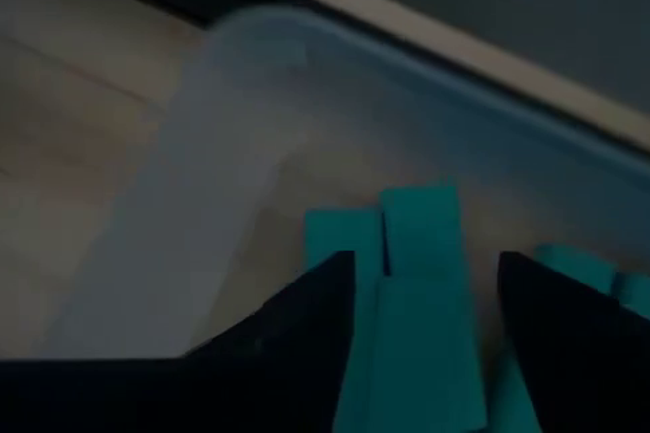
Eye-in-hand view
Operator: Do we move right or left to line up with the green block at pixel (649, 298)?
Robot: right
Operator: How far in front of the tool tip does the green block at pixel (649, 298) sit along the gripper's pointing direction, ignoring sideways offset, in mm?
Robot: 25 mm
